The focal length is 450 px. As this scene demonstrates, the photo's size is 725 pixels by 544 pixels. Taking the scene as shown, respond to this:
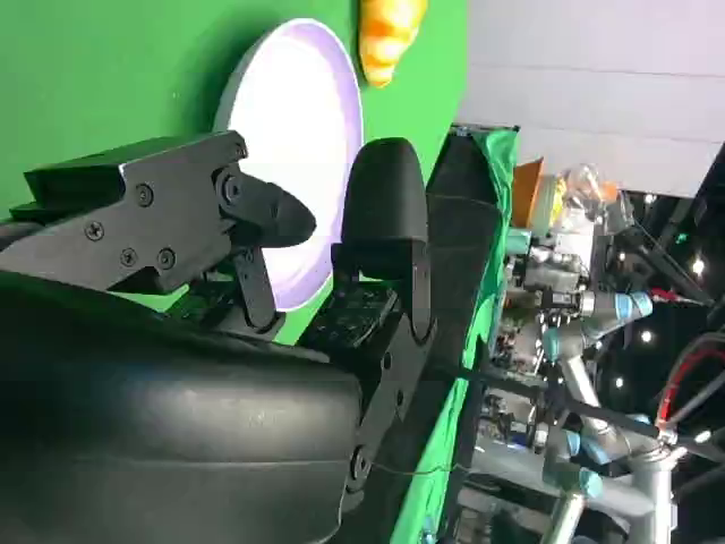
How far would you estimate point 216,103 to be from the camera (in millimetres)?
268

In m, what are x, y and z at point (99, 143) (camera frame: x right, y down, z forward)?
(-0.122, -0.061, 0.203)

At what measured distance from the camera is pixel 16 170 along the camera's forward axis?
17.3 cm

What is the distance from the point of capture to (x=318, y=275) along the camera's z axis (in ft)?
1.248

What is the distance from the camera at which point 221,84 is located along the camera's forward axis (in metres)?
0.269

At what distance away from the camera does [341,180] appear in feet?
1.365

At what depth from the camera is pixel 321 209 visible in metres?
0.404

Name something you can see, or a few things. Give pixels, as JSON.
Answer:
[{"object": "plate", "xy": [297, 147]}]

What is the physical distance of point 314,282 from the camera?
1.229 feet

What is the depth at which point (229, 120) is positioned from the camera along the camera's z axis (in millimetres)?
241
